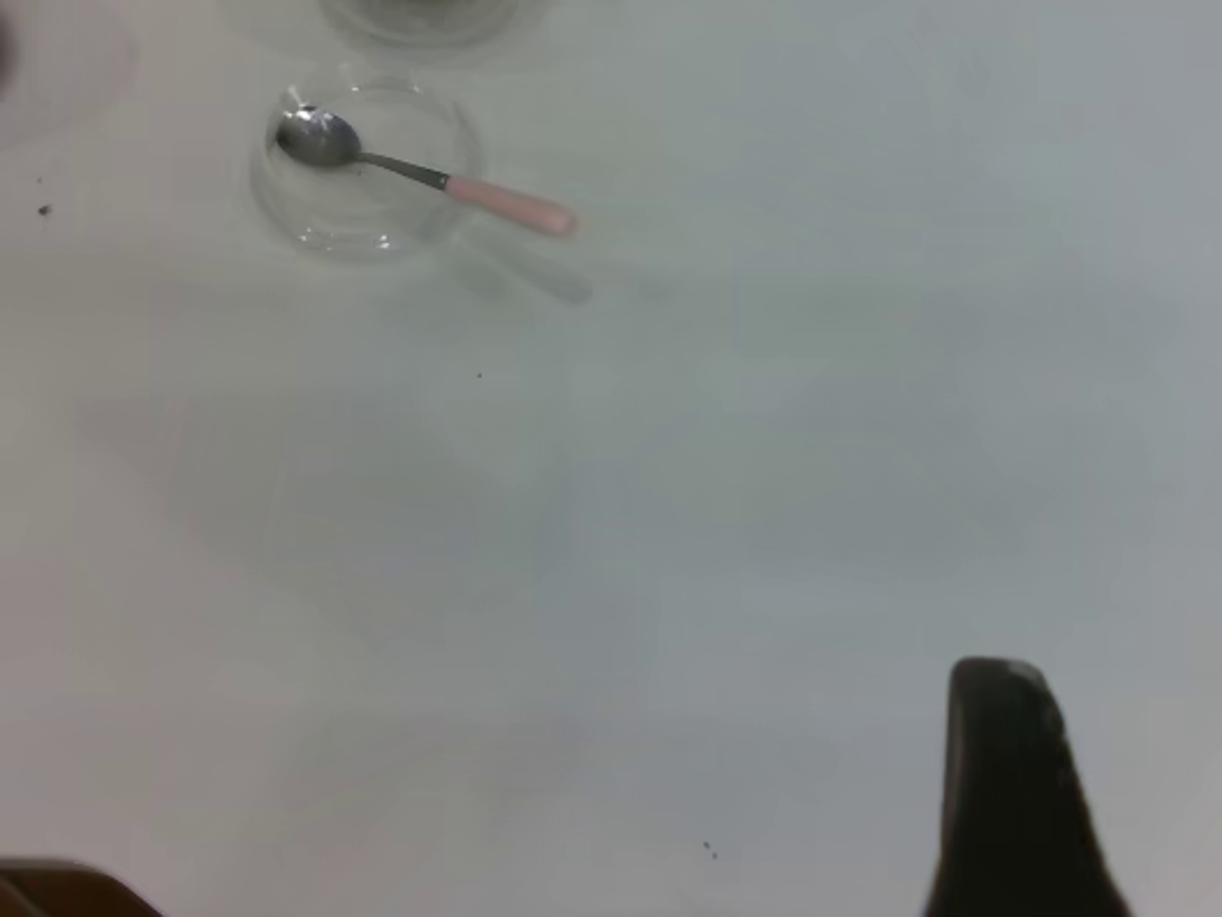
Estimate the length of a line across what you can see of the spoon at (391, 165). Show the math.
True size ≈ 12.3 cm
Edge pixels: (281, 124), (567, 232)
Apparent size = √((567 − 281)² + (232 − 124)²) = 306 px
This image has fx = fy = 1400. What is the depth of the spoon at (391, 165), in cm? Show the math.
Distance from the camera = focal length × true size ÷ apparent size = 1400 × 12.3 ÷ 306 = 56.3 cm
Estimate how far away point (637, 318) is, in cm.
53.1
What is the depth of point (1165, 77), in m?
0.594
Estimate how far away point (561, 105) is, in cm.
57.7
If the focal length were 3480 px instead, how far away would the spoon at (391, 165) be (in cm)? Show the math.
Distance from the camera = focal length × true size ÷ apparent size = 3480 × 12.3 ÷ 306 = 139.9 cm
